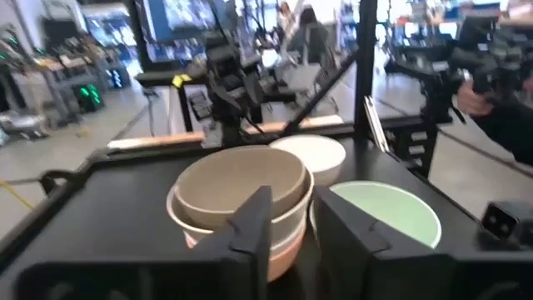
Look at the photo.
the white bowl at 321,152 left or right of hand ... right
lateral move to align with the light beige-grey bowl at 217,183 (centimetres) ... left 8.1
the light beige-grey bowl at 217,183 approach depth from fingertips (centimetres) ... 23.7
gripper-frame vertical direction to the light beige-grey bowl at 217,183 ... down
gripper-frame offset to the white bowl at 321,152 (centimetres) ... right 9.3, down 13.0 and forward 41.2
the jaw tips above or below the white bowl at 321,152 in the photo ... below
